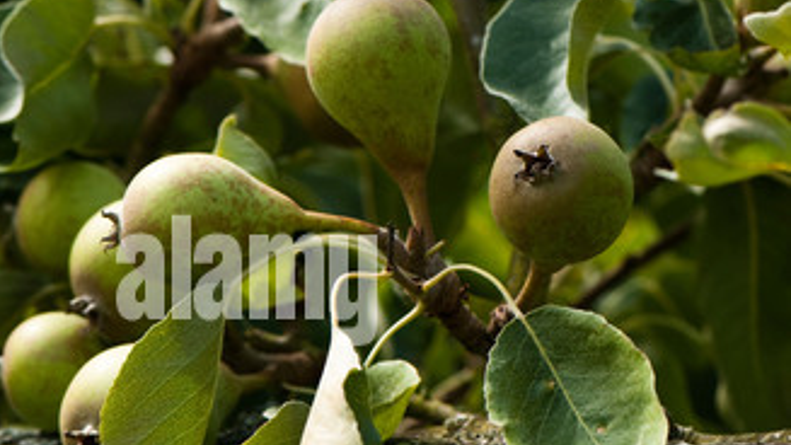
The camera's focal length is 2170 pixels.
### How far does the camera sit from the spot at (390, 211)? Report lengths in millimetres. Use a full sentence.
The spot at (390, 211) has a depth from the camera of 719 millimetres.

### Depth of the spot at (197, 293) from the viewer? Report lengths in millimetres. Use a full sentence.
The camera is separated from the spot at (197, 293) by 529 millimetres.

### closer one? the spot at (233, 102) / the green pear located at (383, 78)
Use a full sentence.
Weighing the spot at (233, 102) against the green pear located at (383, 78) for camera distance, the nearer is the green pear located at (383, 78).

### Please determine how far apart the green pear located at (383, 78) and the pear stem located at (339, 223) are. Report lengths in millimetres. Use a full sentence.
Between the green pear located at (383, 78) and the pear stem located at (339, 223), the distance is 37 millimetres.

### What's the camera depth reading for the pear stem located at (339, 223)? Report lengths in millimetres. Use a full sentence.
From the lens, the pear stem located at (339, 223) is about 530 millimetres away.

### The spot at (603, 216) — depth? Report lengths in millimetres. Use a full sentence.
The camera is separated from the spot at (603, 216) by 512 millimetres.

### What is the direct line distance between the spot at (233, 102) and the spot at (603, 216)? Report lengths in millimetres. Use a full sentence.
The estimated distance from the spot at (603, 216) to the spot at (233, 102) is 247 millimetres.

